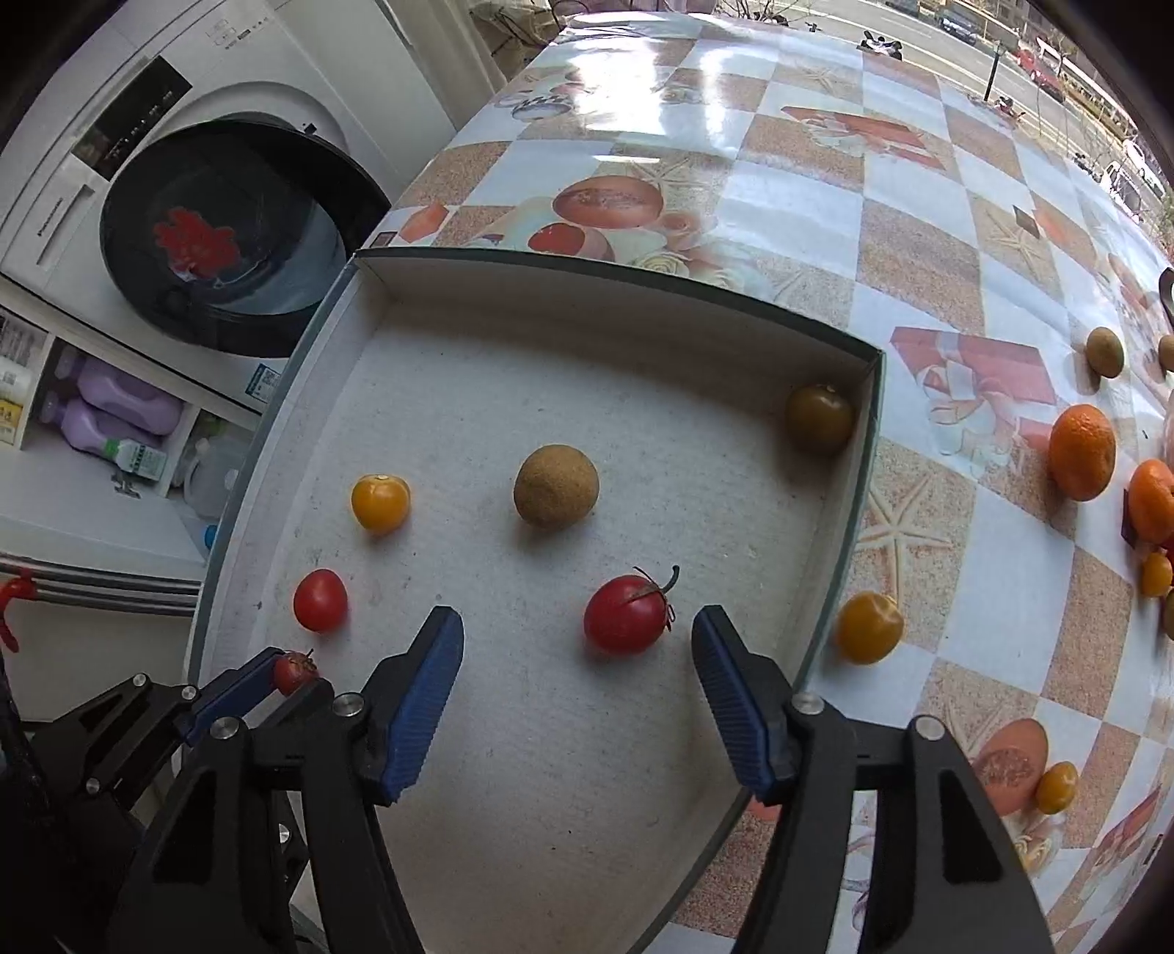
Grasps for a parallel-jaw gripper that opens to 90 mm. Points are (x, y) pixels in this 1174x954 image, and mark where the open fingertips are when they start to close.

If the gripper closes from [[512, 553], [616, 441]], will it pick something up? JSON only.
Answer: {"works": true}

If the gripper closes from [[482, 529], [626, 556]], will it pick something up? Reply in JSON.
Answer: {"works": false, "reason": "slips"}

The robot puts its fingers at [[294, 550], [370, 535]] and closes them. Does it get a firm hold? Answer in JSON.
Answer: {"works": false, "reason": "finger_hits_object"}

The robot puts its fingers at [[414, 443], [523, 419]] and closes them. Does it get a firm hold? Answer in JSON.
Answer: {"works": false, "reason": "misses"}

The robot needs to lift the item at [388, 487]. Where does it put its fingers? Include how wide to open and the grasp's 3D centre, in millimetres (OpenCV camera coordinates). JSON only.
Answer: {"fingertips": [[376, 564], [415, 452]], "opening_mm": 44, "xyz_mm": [-66, 3, 156]}

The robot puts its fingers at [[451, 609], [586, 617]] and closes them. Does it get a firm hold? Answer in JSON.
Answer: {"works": false, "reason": "finger_hits_object"}

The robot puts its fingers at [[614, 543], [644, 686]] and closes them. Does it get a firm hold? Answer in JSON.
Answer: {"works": true}

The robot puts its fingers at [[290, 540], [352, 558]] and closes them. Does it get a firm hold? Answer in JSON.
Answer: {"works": false, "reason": "slips"}

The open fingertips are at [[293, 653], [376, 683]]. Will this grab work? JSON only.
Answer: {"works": false, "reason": "misses"}

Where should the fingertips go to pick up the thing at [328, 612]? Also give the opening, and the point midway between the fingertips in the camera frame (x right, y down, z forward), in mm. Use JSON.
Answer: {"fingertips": [[320, 547], [352, 660]], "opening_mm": 48, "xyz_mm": [-94, 39, 154]}

